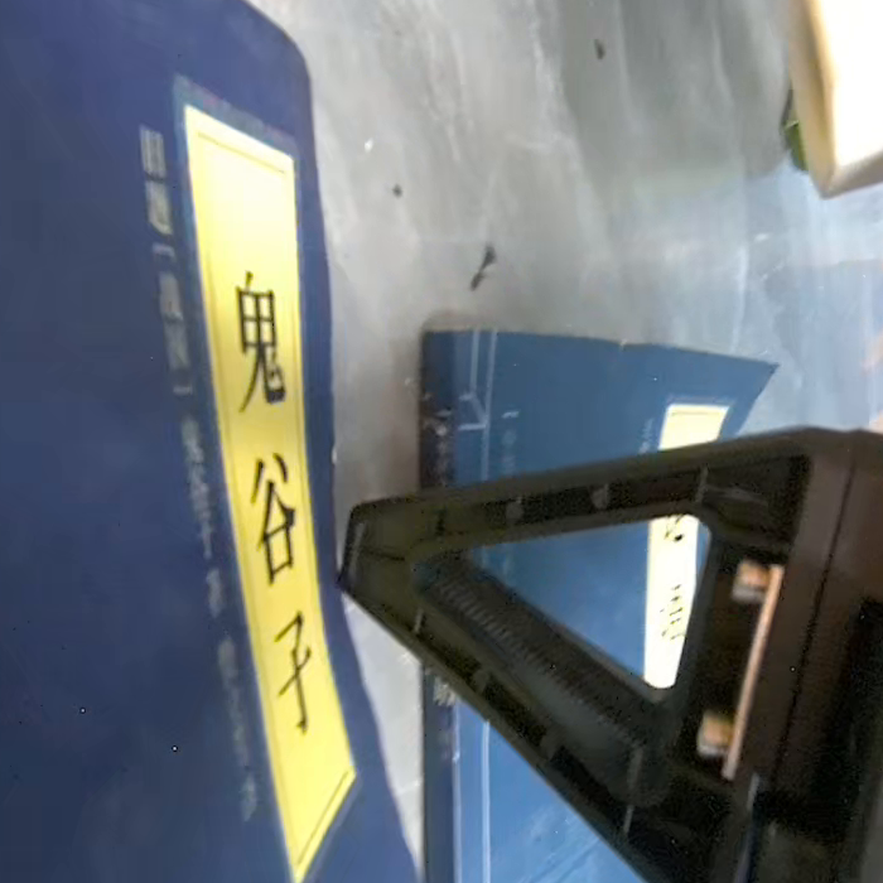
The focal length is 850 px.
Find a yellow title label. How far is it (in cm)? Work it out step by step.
Location: (244, 178)
Opposite edges: (237, 129), (315, 861)
Size in the image = sqrt((315 - 237)^2 + (861 - 129)^2) = 736 px
True size: about 11.8 cm
Distance = focal length * true size / size in the image = 850 * 11.8 / 736 = 13.6 cm
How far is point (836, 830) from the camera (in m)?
0.11
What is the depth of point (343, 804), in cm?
16.3
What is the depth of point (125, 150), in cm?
11.5
